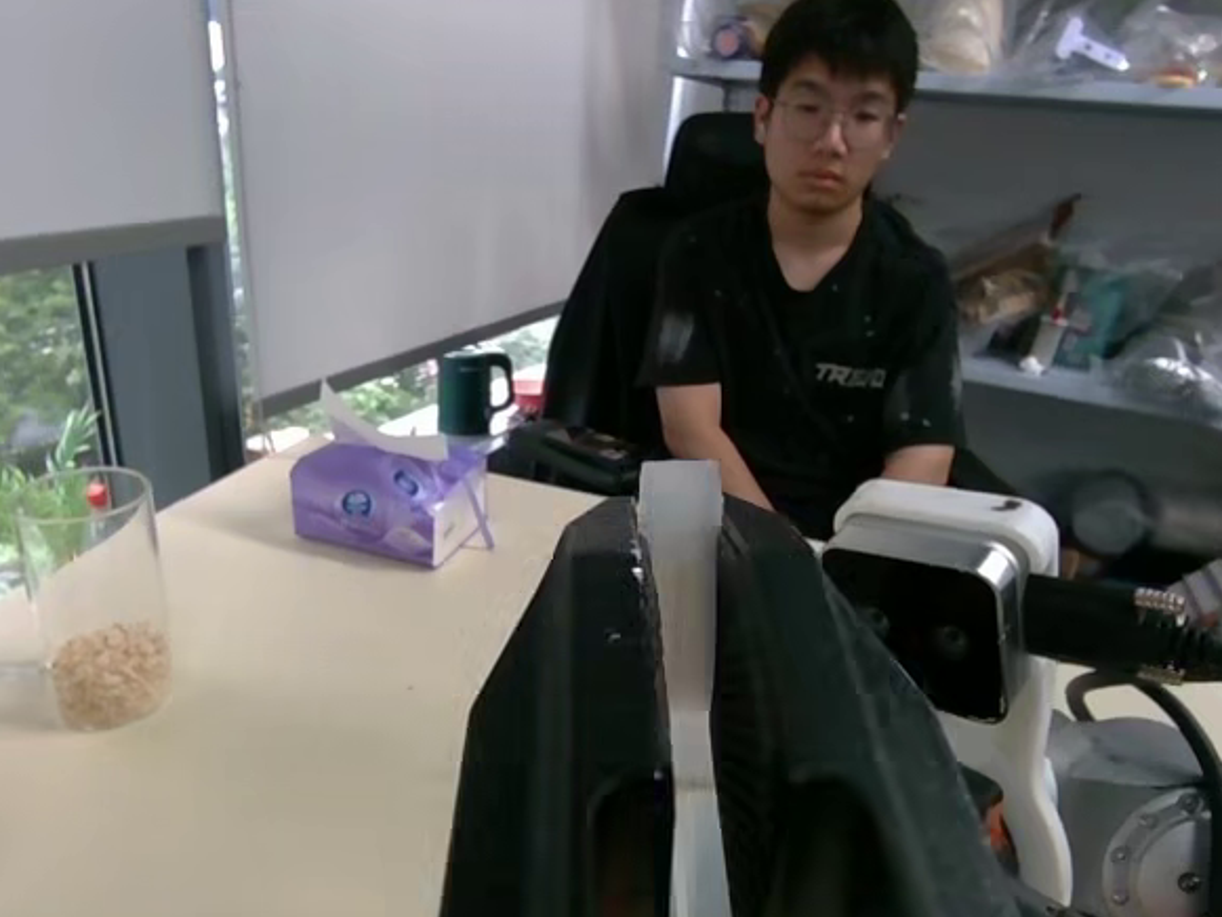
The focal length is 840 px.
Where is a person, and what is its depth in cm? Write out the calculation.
Pixel: (821, 354)
Edge pixels: (657, 275), (938, 253)
Span in the image = √((938 - 657)² + (275 - 253)²) = 282 px
Real span ≈ 36.4 cm
Distance = focal length × real span / span in the image = 840 × 36.4 / 282 = 108.4 cm
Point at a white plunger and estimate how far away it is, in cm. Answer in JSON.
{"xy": [678, 583], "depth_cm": 9.2}
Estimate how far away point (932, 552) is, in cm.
18.1
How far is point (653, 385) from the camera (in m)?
1.110
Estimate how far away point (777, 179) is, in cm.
101.9
